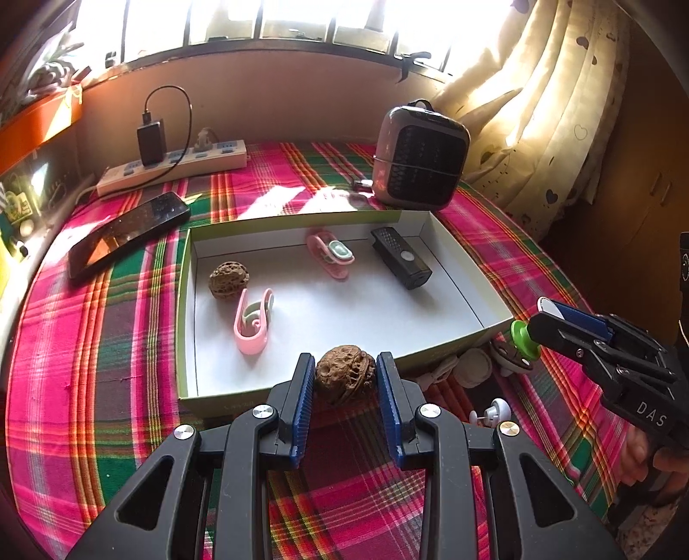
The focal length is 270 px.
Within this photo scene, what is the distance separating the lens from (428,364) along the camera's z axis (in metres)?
0.176

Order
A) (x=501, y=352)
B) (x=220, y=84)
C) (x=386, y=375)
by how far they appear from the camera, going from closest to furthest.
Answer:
1. (x=386, y=375)
2. (x=501, y=352)
3. (x=220, y=84)

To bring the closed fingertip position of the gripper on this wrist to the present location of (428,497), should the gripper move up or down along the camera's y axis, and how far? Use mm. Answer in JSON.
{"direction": "down", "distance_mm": 16}

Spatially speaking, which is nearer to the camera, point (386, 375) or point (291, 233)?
point (386, 375)

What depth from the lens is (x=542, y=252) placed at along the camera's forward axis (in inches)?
14.06

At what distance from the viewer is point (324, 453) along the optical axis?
0.135m

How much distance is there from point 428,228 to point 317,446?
23.6cm

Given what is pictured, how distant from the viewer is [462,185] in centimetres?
46.5

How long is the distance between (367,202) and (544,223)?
78.0cm

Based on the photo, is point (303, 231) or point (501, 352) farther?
point (303, 231)

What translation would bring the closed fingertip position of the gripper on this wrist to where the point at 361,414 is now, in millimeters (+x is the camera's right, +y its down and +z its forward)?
(12, 42, 24)

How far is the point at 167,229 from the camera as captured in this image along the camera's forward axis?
0.758 feet

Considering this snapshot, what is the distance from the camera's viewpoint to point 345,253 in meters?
0.215

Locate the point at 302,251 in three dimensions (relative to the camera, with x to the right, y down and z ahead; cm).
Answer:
(-3.8, -3.7, 23.8)

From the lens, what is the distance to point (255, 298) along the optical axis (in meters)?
0.196

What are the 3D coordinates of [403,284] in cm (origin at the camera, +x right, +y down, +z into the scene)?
(5.4, -0.7, 23.5)

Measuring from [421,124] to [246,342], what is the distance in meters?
0.280

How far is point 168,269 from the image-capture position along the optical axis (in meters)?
0.200

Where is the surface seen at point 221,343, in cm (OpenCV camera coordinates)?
(-8.4, 3.5, 16.6)

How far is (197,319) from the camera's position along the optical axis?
173 millimetres

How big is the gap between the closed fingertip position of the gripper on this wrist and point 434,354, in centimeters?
6.7

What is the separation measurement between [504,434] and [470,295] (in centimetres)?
18.9

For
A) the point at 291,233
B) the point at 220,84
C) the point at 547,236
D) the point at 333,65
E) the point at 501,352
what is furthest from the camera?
the point at 547,236

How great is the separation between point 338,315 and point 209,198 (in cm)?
22.2

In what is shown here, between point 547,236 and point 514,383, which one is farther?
point 547,236

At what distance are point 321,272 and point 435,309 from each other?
104 mm

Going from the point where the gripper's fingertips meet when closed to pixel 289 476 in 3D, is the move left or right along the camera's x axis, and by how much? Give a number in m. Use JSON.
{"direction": "left", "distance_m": 0.031}
